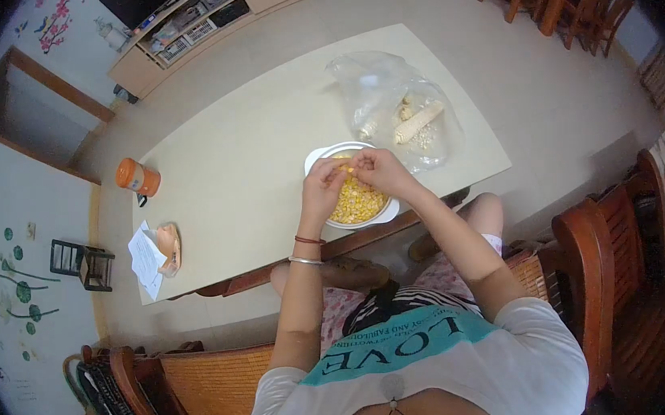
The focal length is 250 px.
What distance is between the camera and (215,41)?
64.03 inches

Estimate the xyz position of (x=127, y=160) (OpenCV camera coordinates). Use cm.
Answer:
(-69.1, -16.8, 60.9)

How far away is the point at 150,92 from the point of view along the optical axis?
5.424ft

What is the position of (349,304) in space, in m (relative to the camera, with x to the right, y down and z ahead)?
(0.043, 0.238, 0.572)

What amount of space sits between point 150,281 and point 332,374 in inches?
29.34

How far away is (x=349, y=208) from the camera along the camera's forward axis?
47.8 centimetres

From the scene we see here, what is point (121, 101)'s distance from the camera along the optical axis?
165.3 cm

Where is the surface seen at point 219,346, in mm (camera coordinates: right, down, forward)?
(-608, 739, 1063)

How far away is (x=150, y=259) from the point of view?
2.163 feet

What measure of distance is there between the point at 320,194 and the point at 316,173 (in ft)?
0.124

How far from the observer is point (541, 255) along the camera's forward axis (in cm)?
52.6

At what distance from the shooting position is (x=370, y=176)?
1.298ft

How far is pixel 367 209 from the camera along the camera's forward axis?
47.4 centimetres

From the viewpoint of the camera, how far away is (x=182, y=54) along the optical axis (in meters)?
1.686
